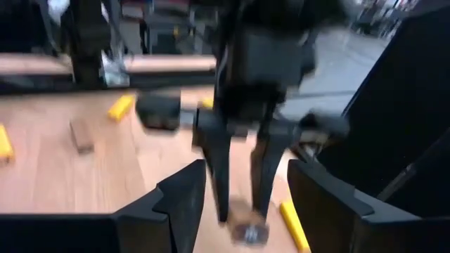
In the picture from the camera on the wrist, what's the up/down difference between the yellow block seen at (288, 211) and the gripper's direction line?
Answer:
187 millimetres down
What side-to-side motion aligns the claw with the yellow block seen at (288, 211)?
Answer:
85 millimetres to the right
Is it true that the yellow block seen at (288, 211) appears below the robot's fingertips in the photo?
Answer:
yes
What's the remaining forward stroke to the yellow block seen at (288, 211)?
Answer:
184 millimetres
